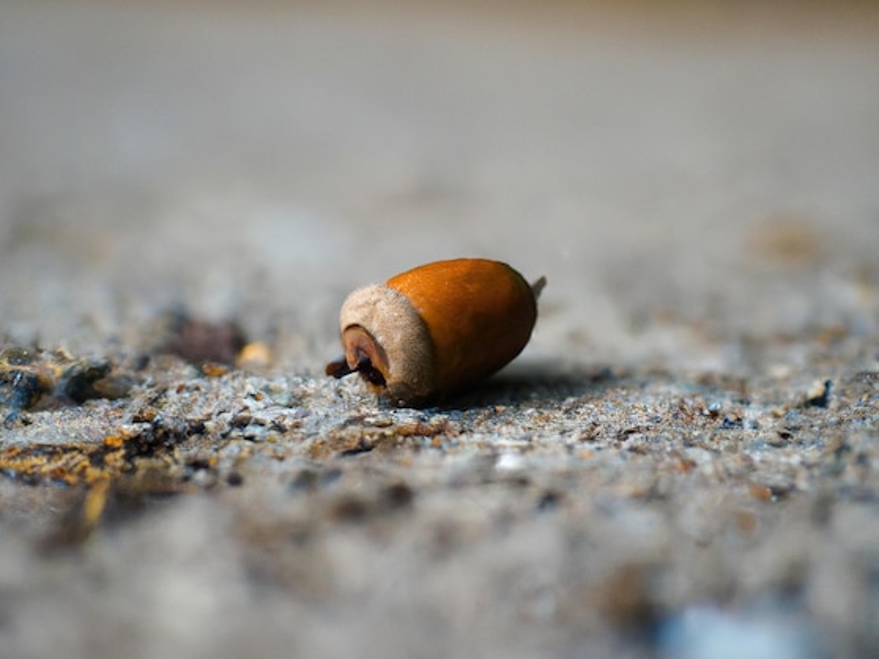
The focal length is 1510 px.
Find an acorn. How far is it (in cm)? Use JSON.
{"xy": [437, 328], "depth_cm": 15.9}
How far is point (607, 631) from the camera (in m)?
0.128
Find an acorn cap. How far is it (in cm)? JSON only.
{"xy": [388, 342], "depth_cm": 15.9}
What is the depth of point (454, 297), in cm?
16.2
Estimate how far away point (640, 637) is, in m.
0.127
